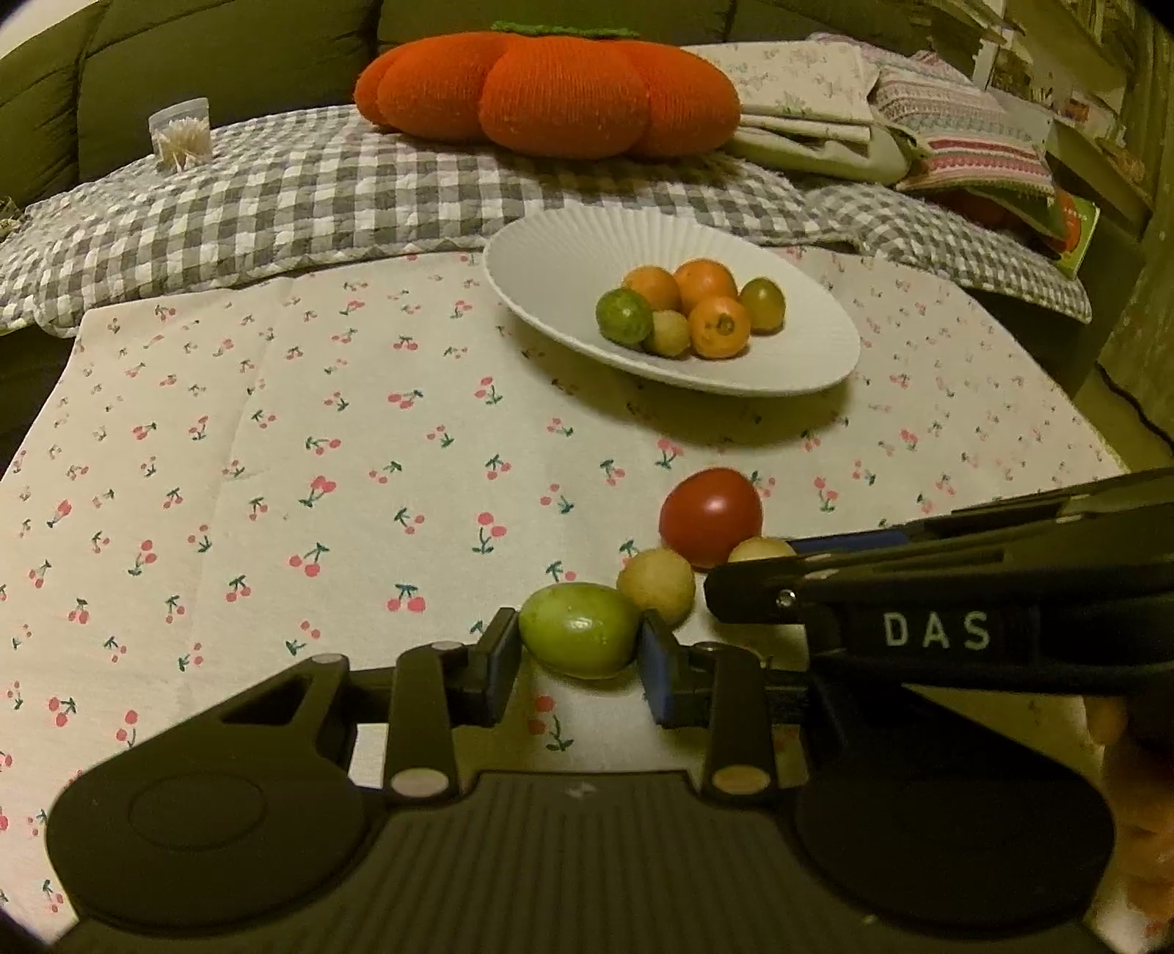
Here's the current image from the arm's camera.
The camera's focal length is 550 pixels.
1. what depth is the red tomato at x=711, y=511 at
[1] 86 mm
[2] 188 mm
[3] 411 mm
[2]
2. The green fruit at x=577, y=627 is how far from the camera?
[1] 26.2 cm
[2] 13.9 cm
[2]
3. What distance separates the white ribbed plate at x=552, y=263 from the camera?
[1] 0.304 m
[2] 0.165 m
[1]
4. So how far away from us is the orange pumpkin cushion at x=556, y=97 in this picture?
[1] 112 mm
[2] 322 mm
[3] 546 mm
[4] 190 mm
[2]
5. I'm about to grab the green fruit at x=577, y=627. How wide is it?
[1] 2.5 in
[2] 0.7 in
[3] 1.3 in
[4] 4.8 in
[3]
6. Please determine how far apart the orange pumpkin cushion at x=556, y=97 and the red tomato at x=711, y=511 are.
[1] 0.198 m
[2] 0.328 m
[2]
